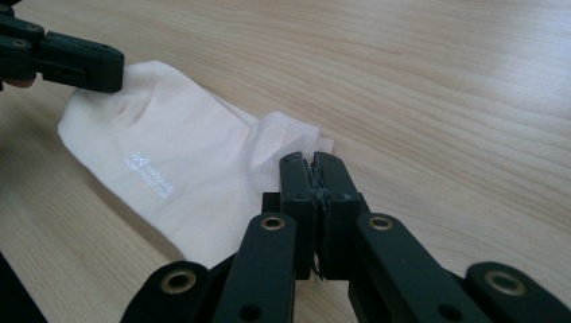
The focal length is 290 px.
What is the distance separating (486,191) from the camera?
0.475 ft

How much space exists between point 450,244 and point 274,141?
95 mm

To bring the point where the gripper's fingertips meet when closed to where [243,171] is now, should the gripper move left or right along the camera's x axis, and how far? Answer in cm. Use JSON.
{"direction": "left", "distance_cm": 3.0}

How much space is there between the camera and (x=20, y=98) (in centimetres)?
25.7

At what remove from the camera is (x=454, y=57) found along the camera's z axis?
19.9 cm

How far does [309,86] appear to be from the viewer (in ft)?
0.675

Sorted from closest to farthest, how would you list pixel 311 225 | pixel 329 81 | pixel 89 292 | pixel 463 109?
pixel 311 225, pixel 89 292, pixel 463 109, pixel 329 81

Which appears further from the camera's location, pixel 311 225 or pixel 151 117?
pixel 151 117

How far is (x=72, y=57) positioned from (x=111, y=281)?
12.8 cm

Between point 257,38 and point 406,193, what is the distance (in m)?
0.177

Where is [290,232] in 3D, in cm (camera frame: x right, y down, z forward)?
(0.1, 1.6, 6.7)

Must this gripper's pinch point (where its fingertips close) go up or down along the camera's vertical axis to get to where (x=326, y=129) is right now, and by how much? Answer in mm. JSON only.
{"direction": "up", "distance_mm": 26}

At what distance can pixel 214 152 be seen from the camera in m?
0.168

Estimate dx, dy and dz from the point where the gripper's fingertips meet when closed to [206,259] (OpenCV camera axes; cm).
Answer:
(-4.2, 3.5, 1.1)

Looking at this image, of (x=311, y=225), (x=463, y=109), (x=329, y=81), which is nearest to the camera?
(x=311, y=225)

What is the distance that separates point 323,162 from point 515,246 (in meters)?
0.104

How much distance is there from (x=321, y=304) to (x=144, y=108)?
0.514 ft

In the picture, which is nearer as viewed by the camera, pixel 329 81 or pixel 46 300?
pixel 46 300

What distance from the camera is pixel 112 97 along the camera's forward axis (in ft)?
0.619

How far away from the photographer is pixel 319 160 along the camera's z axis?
0.317 feet

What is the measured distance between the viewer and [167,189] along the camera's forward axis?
6.20 inches

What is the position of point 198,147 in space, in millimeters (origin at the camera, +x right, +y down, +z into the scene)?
(-50, -8, 171)

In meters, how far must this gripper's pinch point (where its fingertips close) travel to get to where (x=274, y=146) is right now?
0.032

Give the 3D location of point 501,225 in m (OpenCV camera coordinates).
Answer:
(0.101, 0.030, 0.135)

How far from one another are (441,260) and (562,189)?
0.071m

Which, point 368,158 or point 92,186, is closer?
point 368,158

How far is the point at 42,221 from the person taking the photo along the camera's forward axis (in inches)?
7.06
